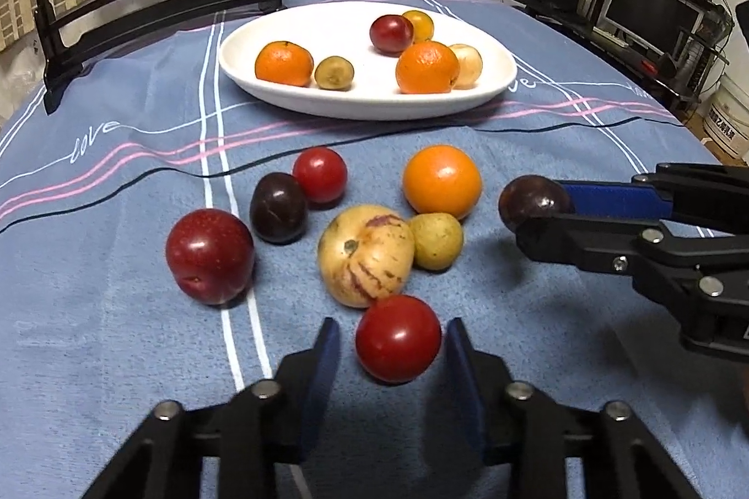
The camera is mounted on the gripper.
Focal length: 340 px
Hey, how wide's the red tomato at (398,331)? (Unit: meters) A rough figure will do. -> Just about 0.03 meters.
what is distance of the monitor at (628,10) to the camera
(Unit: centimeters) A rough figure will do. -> About 93 centimeters.
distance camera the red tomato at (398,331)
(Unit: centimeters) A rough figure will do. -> Estimated at 11 centimeters.
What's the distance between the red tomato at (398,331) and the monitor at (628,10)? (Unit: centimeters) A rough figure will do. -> 166 centimeters
